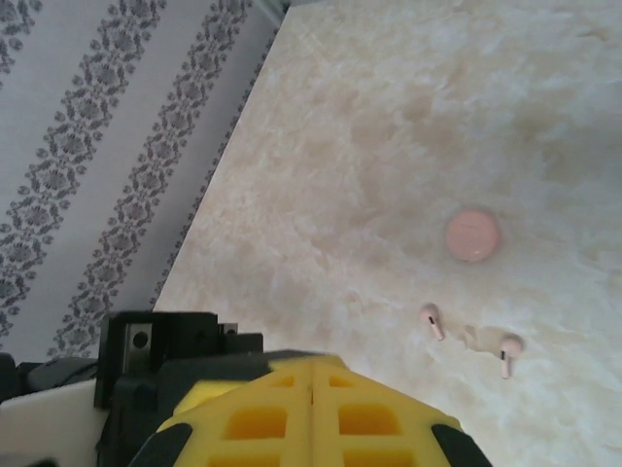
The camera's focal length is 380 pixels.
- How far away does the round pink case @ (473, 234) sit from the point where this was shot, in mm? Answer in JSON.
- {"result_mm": 362}
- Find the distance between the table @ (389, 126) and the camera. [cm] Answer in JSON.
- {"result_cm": 48.1}
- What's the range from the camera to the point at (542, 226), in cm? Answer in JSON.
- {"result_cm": 34.1}
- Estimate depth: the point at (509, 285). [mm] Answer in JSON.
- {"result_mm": 343}
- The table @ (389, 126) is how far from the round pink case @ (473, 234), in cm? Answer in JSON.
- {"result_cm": 18.9}
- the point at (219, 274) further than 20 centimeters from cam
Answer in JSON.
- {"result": true}
